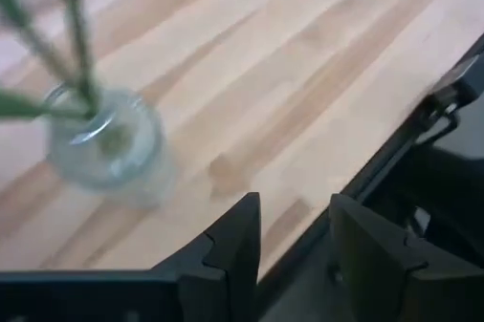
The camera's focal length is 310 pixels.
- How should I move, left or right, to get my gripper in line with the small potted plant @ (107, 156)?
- left
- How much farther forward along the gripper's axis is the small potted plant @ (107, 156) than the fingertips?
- 5.9 centimeters
